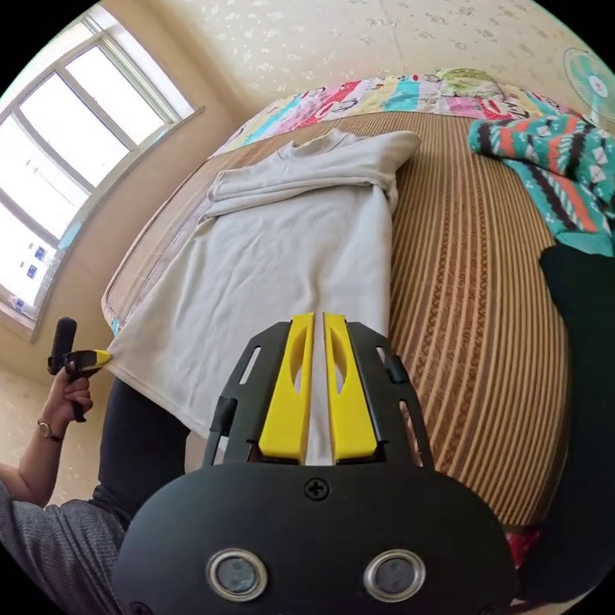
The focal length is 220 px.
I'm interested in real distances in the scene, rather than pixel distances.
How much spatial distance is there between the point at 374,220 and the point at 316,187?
0.566 feet

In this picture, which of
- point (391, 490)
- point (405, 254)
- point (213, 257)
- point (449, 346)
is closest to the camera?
point (391, 490)

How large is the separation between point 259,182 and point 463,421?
62.8cm

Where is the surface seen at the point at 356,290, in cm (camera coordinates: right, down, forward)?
(6.6, -2.3, 28.8)

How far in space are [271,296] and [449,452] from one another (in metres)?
0.314

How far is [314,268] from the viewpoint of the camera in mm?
332

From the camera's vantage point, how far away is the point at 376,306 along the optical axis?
10.52 inches

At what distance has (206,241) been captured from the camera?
19.84 inches

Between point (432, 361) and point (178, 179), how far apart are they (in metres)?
1.965

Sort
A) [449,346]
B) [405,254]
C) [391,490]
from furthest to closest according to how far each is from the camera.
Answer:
[405,254], [449,346], [391,490]

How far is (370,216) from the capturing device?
0.327 metres

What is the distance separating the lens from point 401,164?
367mm

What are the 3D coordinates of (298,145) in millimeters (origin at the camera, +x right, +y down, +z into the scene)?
(-37, -556, 632)

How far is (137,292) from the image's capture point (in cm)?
60.3

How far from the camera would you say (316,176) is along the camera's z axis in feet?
1.354

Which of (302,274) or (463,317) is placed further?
(302,274)

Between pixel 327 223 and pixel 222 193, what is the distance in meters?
0.370

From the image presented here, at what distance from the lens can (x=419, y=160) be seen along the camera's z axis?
0.383 meters

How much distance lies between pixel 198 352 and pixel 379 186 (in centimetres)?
43.1

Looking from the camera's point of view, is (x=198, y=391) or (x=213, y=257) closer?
(x=198, y=391)

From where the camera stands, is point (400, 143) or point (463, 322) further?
point (400, 143)

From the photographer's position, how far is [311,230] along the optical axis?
1.223ft

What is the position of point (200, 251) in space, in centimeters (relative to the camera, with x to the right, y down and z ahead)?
(-25.9, -13.7, 48.5)
